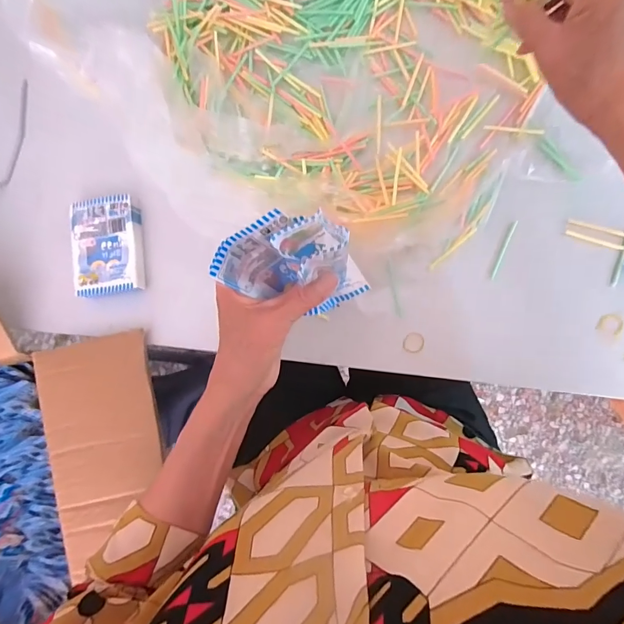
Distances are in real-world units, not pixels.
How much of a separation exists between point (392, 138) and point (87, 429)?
44.8 centimetres

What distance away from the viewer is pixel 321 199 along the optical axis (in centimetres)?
40.2

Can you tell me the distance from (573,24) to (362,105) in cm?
19.6

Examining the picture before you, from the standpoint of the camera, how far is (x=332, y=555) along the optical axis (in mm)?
225

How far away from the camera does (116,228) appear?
1.373ft

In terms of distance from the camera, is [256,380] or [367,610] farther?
[256,380]

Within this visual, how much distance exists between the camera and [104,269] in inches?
16.40

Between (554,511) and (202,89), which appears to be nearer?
(554,511)

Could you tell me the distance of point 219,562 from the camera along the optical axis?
0.757 feet

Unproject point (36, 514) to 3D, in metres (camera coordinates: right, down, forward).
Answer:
(-0.371, 0.272, 0.525)

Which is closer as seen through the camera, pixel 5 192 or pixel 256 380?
pixel 256 380

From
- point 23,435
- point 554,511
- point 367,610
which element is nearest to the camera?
point 367,610

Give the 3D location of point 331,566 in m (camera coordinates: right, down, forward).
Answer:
(0.011, 0.143, 0.219)

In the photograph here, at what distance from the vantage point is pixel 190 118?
404 millimetres

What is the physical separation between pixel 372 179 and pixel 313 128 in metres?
0.083

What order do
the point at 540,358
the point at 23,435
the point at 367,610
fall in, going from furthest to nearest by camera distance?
the point at 23,435, the point at 540,358, the point at 367,610

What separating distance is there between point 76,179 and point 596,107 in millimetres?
502

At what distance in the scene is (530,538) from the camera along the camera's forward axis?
21.1cm

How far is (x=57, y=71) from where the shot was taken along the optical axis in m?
0.416

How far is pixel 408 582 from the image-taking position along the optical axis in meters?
0.199

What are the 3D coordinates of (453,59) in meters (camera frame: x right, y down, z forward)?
(0.149, -0.267, 0.411)

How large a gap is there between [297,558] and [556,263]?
36.5 centimetres

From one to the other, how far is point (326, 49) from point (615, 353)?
43.4 centimetres
